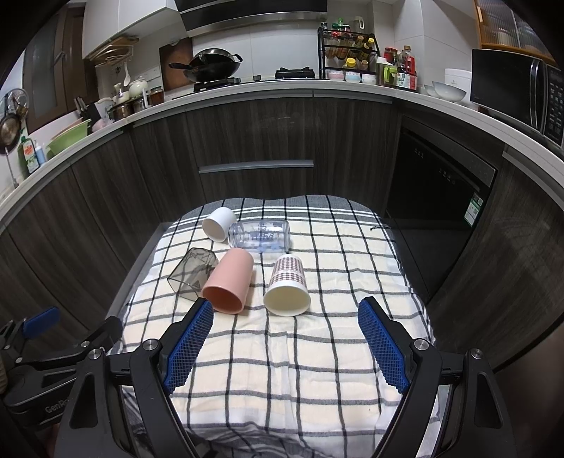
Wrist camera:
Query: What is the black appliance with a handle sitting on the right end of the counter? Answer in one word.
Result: Microwave
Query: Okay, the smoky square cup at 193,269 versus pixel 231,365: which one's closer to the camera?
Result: pixel 231,365
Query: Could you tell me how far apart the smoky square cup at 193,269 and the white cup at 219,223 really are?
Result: 12.4 cm
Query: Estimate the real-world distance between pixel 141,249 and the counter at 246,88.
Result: 104.1 cm
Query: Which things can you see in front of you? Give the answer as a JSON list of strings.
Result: ["pink cup", "white cup with a printed pattern", "plain white cup", "clear glass cup", "dark see-through cup", "checked cloth", "wok", "stove", "range hood", "bottles on a black rack", "green bowl", "microwave", "dark wood-grain cabinets"]
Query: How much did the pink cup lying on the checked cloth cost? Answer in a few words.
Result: Can't tell from the photo.
